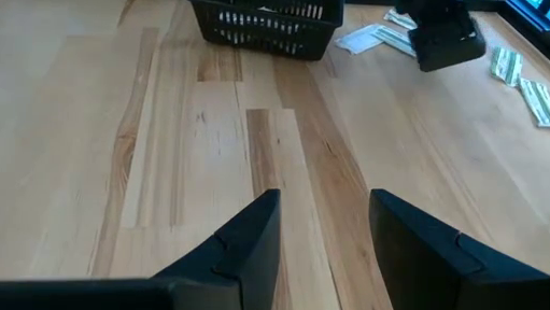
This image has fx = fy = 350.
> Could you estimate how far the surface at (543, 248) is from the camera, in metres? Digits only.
0.244
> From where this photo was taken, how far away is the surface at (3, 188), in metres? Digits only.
0.245
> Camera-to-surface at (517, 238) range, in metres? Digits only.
0.248
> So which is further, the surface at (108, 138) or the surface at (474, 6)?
surface at (474, 6)
